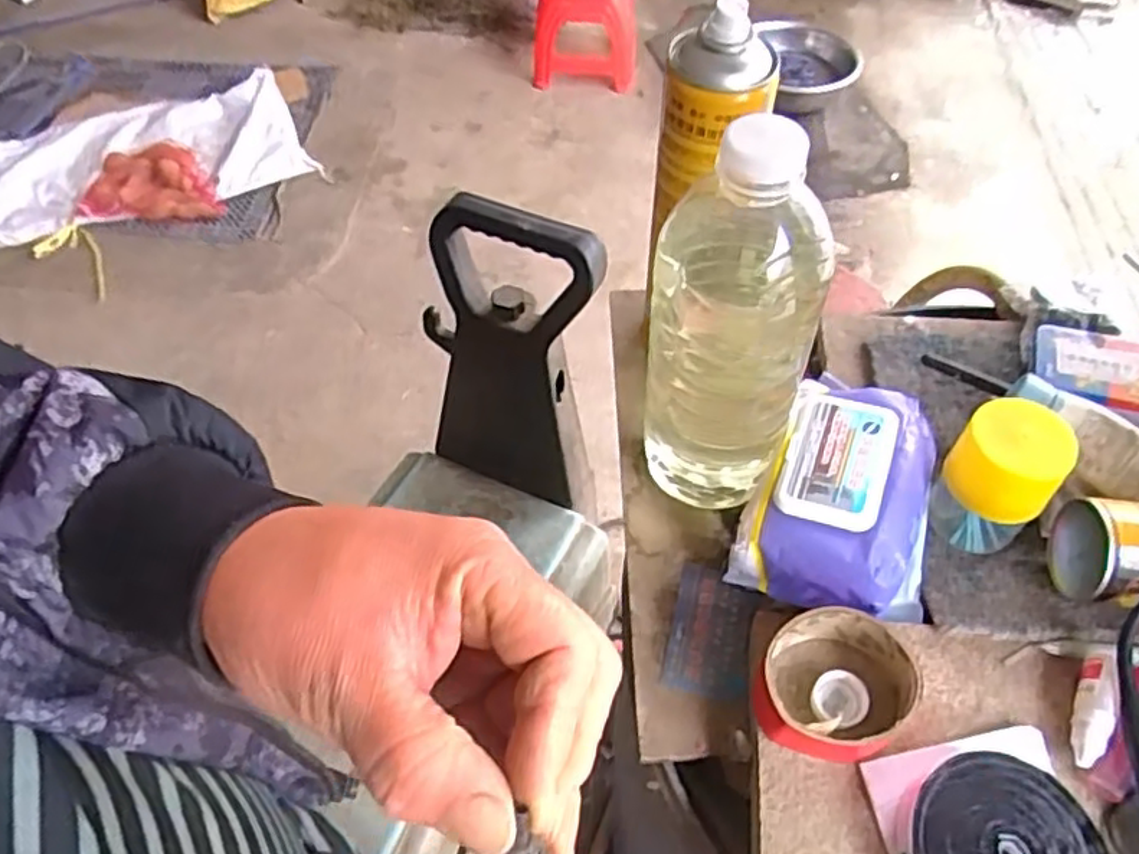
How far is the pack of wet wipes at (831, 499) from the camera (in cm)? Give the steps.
Edges: (833, 378), (800, 608)
Real size ≈ 14.9 cm
Size in pixels = √((833 - 800)² + (608 - 378)²) = 232 px
Focal length ≈ 810 px
Depth = focal length × real size / size in pixels = 810 × 14.9 / 232 = 52.0 cm
